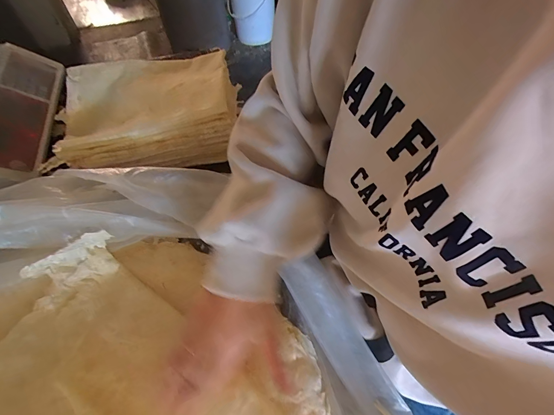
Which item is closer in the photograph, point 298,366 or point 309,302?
point 298,366

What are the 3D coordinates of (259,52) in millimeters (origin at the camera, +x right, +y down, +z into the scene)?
(-113, -1018, 2063)

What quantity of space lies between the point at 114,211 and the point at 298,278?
0.826 feet

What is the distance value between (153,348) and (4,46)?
645 mm

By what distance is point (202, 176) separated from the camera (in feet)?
1.473

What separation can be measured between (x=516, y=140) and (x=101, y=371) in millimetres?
423

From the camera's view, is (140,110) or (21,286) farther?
(140,110)

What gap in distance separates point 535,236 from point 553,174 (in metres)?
0.034

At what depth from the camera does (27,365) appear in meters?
0.352

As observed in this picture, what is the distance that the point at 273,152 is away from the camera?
1.118 ft

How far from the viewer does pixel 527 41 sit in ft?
0.467

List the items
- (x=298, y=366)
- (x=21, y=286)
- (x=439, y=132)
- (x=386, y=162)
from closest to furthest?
(x=439, y=132), (x=386, y=162), (x=298, y=366), (x=21, y=286)

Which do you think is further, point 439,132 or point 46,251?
point 46,251

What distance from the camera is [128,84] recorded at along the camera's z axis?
1.763 feet

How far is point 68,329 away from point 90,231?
0.118 metres

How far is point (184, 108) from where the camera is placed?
46.7 cm

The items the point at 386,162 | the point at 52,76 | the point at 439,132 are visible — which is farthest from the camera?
the point at 52,76

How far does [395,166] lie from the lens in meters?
0.231

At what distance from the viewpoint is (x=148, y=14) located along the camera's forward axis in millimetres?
2204

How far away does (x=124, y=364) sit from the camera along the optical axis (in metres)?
0.352

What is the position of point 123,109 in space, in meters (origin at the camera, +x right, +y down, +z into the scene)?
(-0.247, -0.158, 0.509)

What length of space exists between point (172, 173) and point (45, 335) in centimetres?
24.4

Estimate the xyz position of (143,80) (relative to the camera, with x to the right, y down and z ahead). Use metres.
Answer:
(-0.227, -0.216, 0.536)
